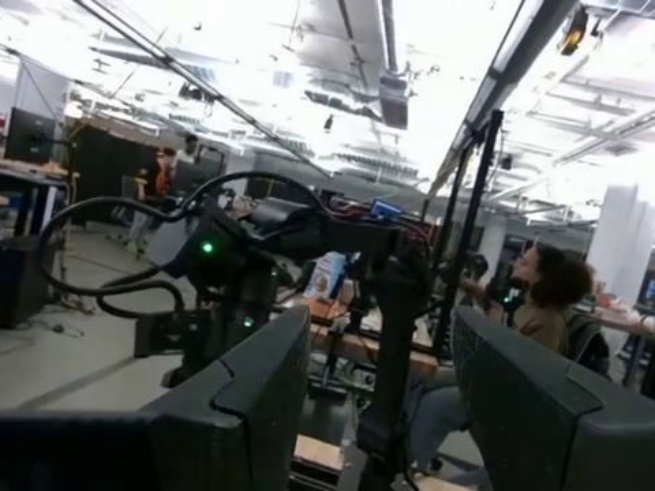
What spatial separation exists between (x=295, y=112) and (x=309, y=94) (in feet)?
0.937

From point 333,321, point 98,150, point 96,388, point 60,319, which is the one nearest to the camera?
point 333,321

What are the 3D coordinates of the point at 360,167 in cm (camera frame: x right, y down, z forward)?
(43.6, -101.6, 573.0)

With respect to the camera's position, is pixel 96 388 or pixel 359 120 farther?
pixel 359 120

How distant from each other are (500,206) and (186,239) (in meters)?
5.542

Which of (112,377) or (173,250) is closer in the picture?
(173,250)

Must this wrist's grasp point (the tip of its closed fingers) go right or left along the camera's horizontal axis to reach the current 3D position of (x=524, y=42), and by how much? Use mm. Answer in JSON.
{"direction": "right", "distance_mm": 1107}

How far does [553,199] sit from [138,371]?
15.695 ft

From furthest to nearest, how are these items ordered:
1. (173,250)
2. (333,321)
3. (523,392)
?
1. (333,321)
2. (173,250)
3. (523,392)

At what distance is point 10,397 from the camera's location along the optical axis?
2517 mm

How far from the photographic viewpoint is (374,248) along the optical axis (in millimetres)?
559

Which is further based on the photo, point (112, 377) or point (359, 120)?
point (359, 120)

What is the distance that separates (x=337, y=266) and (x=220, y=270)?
1990 millimetres

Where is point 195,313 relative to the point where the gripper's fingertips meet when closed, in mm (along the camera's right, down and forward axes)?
(-135, 42, 301)

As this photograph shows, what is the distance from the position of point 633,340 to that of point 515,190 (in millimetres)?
2321

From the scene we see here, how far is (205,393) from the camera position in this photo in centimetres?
6.3

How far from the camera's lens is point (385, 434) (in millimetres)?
680

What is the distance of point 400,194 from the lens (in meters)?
5.633

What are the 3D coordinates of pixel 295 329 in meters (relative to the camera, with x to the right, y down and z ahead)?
(-0.006, 0.017, 0.088)

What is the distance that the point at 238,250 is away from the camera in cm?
43.5

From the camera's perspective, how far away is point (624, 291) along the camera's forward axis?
4518mm

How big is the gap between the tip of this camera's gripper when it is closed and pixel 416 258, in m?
0.514

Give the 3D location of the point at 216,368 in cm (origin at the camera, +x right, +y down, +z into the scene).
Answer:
(-1.8, 1.9, 7.0)

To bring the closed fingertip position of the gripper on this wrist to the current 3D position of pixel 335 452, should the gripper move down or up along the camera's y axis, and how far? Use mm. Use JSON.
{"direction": "down", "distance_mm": 383}

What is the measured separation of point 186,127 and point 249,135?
82.0cm

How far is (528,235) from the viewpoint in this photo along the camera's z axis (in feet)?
17.495

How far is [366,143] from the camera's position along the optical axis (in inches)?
223.64
